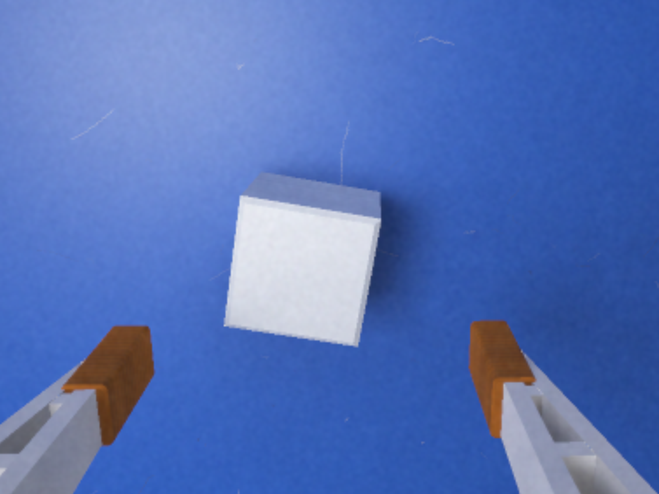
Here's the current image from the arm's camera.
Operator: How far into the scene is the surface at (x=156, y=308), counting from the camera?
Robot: 0.184 metres
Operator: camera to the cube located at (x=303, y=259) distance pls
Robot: 0.146 metres
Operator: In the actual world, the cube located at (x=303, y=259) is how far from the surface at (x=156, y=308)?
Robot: 0.057 metres
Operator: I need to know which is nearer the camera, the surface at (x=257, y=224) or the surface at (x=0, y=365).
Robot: The surface at (x=257, y=224)
